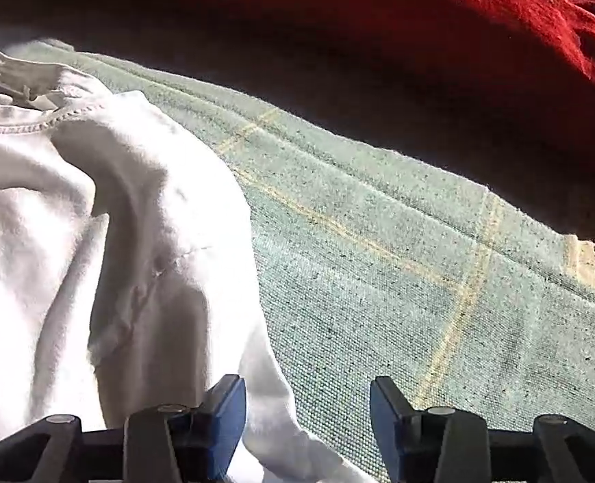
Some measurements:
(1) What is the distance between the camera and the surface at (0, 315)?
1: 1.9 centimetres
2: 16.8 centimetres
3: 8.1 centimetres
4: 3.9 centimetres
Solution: 2: 16.8 centimetres
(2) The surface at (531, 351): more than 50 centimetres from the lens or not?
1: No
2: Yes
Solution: 1: No
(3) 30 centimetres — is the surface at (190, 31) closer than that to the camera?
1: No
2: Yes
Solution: 1: No
